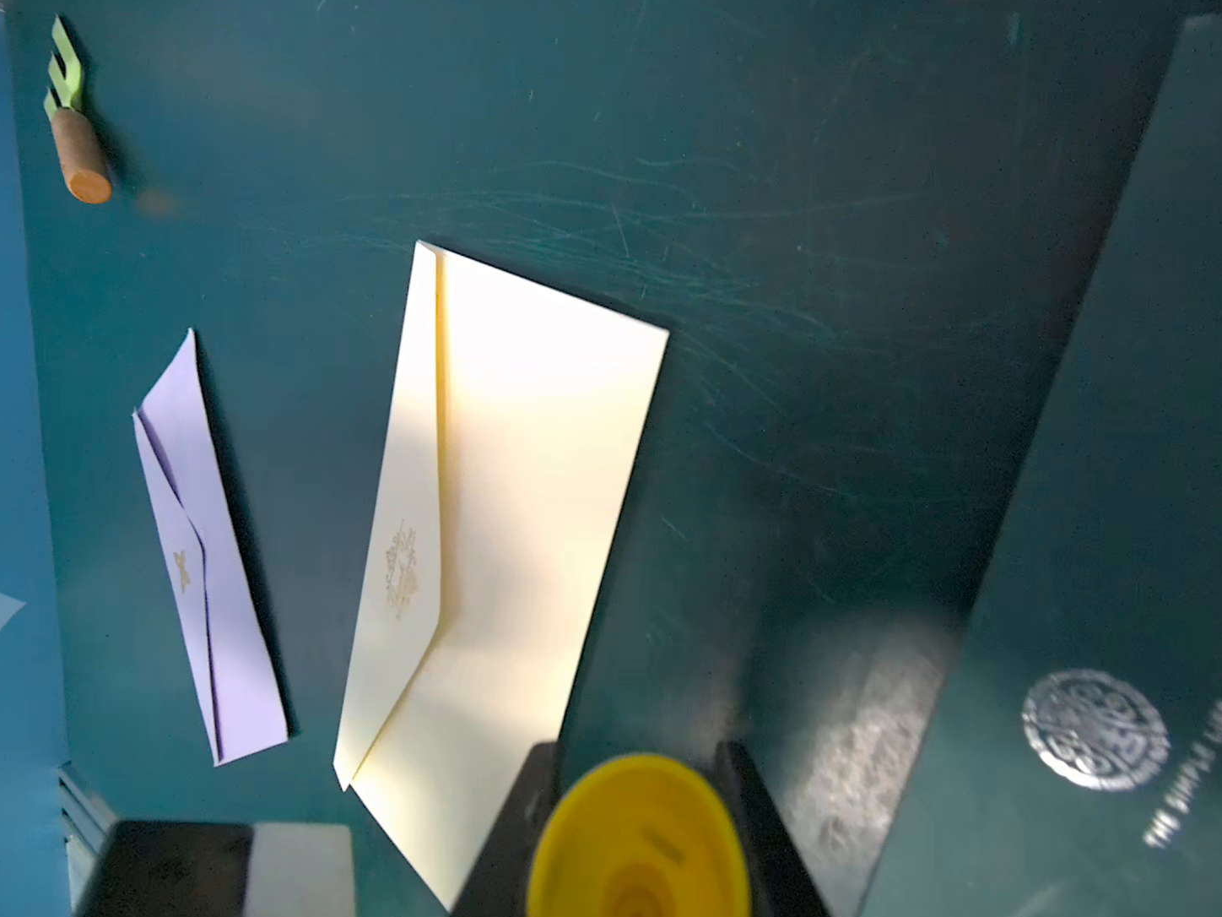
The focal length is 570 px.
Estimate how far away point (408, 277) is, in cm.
21.3
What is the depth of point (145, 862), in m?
0.106
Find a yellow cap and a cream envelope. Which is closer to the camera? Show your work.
Yellow cap: at (638, 879), depth ≈ 6.8 cm
Cream envelope: at (526, 376), depth ≈ 18.1 cm
Compare the depths: 6.8 < 18.1
Answer: yellow cap
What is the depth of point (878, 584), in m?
0.127
